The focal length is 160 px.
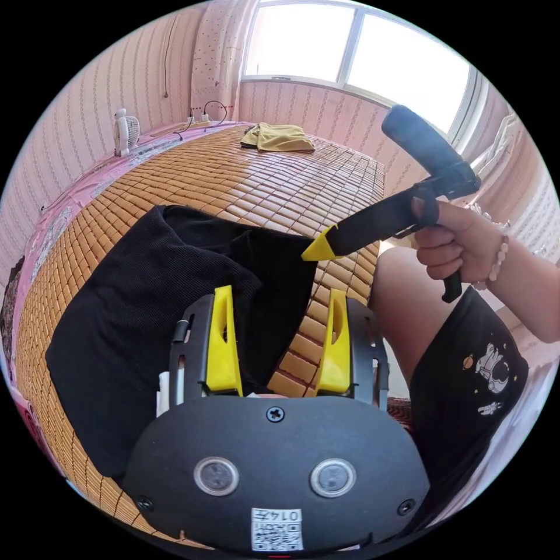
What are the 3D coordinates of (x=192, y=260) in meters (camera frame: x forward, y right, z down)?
(0.166, -0.101, -0.028)

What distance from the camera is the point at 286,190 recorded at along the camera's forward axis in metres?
0.301

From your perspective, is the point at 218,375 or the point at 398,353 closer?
the point at 218,375

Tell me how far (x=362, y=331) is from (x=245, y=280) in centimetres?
13.6

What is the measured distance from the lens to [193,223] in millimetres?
211

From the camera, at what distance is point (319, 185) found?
0.333m

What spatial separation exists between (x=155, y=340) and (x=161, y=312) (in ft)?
0.099

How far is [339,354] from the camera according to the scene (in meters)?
0.079

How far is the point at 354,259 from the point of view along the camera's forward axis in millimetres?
235

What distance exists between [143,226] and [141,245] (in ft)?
0.111

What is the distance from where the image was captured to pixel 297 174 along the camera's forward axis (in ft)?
1.132

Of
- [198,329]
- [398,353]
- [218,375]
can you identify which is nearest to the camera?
[218,375]

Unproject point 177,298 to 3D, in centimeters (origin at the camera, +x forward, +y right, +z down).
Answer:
(15.1, -11.1, 1.4)

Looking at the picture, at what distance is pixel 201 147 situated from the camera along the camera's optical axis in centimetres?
41.7

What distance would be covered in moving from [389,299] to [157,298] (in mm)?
306

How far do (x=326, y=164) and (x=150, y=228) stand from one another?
48.3 cm

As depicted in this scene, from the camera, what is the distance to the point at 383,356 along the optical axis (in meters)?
0.076

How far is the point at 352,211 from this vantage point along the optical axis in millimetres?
298

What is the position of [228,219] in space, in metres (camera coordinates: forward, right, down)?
(0.242, -0.086, -0.104)

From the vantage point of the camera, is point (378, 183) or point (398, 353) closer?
point (398, 353)

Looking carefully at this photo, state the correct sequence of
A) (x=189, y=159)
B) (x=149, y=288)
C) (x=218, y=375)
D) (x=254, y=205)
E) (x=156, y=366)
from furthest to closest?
(x=189, y=159), (x=254, y=205), (x=149, y=288), (x=156, y=366), (x=218, y=375)

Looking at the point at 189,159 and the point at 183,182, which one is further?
the point at 189,159

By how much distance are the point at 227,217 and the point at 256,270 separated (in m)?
0.125
